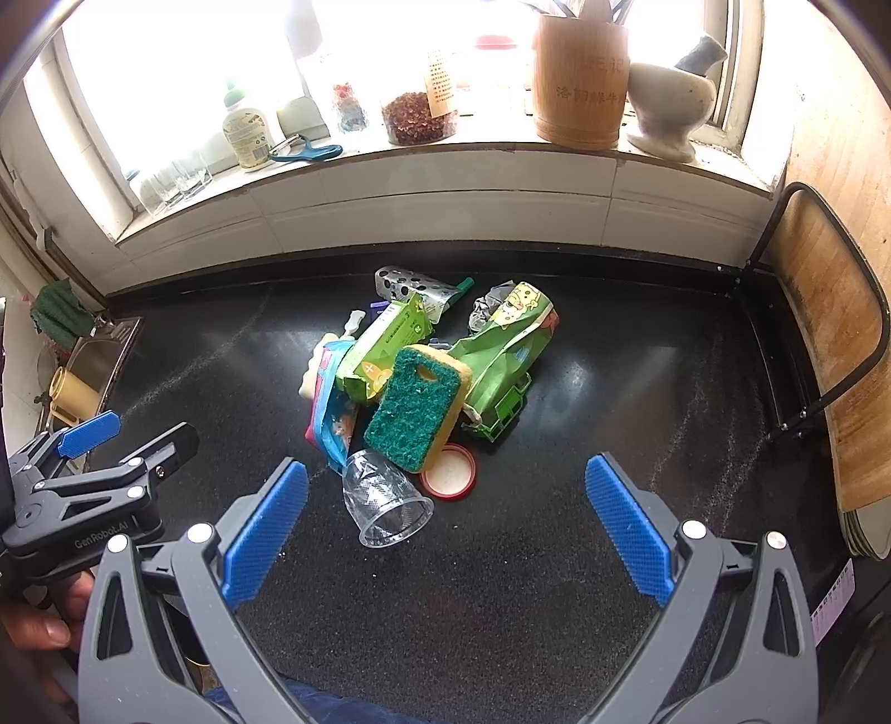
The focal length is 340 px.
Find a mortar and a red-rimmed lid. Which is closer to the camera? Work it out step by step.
Mortar: at (671, 112), depth ≈ 20.8 cm
Red-rimmed lid: at (449, 474), depth ≈ 30.5 cm
Depths: 20.8 < 30.5
Closer: mortar
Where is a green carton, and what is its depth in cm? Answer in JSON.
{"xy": [385, 348], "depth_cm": 32.1}
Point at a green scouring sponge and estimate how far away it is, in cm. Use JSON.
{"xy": [415, 410], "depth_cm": 28.0}
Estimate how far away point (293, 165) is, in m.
0.334
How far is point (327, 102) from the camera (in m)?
0.281
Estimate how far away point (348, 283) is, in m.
0.457
